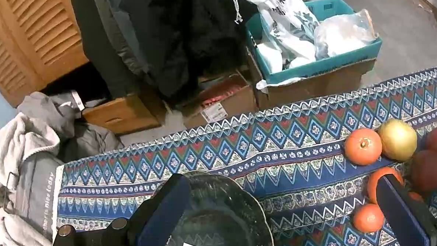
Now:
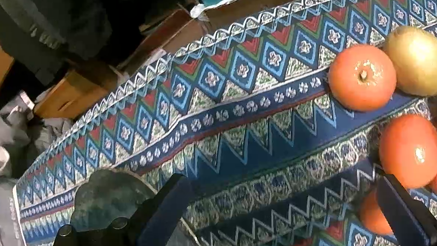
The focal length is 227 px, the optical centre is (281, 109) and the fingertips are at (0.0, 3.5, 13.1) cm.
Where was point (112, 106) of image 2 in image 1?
[201, 136]
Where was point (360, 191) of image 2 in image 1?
[355, 210]
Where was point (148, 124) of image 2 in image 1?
[229, 153]
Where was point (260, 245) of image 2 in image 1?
[294, 229]
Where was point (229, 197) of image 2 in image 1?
[280, 200]
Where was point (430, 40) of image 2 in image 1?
[405, 128]
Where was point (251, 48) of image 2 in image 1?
[303, 121]
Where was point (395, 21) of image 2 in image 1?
[391, 114]
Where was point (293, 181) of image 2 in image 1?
[318, 198]
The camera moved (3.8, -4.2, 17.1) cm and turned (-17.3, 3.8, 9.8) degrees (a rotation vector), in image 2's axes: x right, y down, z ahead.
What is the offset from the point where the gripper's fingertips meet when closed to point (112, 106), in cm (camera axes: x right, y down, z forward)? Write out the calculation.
Match in image 1: (201, 136)
Lens distortion: too large to triangulate
Depth ≈ 23.5 cm
Right of the camera ≈ -22.0 cm
Down from the camera ≈ -0.4 cm
From the fingertips = (right, down, depth) - fingertips = (-22.0, -0.4, 23.5) - (0.0, 3.5, 13.1) = (-22.0, -3.9, 10.4) cm
Would the fingertips close on that exact spot? no
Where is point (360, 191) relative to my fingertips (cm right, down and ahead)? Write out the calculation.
Match in image 1: (355, 210)
Lens distortion: too large to triangulate
Depth ≈ 19.9 cm
Right of the camera ≈ 7.6 cm
Down from the camera ≈ 7.9 cm
From the fingertips = (right, down, depth) - fingertips = (7.6, 7.9, 19.9) - (0.0, 3.5, 13.1) = (7.6, 4.4, 6.8) cm
Would the fingertips close on that exact spot? no
